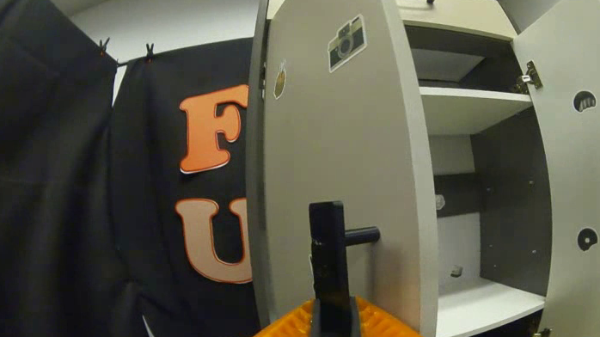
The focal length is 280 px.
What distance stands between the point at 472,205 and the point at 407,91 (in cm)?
67.4

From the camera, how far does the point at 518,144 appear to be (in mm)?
437

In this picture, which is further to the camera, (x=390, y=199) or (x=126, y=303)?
(x=126, y=303)

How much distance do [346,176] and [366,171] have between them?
2.0 centimetres

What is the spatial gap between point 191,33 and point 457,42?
1.48 m

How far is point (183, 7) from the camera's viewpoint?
1.42 metres

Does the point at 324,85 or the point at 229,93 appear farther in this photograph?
the point at 229,93

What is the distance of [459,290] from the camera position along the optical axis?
547mm

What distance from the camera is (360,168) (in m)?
0.15

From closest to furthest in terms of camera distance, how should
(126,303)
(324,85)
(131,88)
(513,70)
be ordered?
(324,85) → (513,70) → (126,303) → (131,88)

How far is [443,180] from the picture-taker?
25.63 inches

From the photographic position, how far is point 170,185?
32.82 inches

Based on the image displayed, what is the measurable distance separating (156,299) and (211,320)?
0.692ft

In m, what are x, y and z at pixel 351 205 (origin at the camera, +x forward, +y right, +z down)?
(0.159, 0.030, 0.025)

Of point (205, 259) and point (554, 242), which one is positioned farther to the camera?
point (205, 259)

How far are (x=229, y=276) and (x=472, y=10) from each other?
3.316 feet

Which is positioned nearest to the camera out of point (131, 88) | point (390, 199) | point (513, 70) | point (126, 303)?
point (390, 199)

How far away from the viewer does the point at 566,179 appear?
0.29 metres

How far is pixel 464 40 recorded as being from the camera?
41.7 centimetres

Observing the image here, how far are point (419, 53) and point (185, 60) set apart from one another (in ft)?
2.81

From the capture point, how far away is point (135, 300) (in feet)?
2.38

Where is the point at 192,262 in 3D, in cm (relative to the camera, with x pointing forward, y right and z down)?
(79.4, -35.3, 34.1)

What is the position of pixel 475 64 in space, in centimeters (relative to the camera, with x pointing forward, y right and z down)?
(53.4, 42.8, -29.6)
